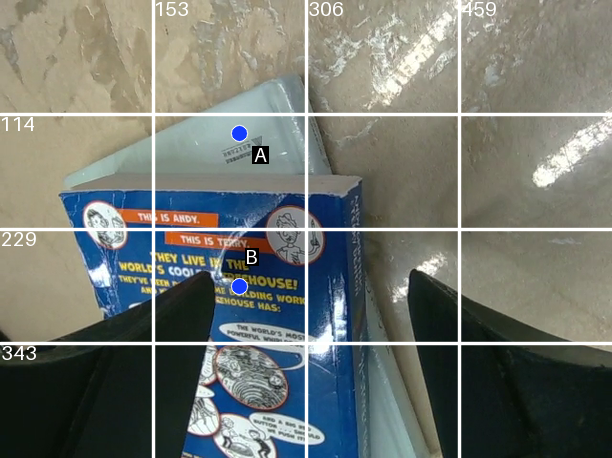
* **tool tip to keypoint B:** 3.0 centimeters
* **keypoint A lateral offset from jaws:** 3.0 centimeters to the left
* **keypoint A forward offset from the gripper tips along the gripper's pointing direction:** 5.2 centimeters
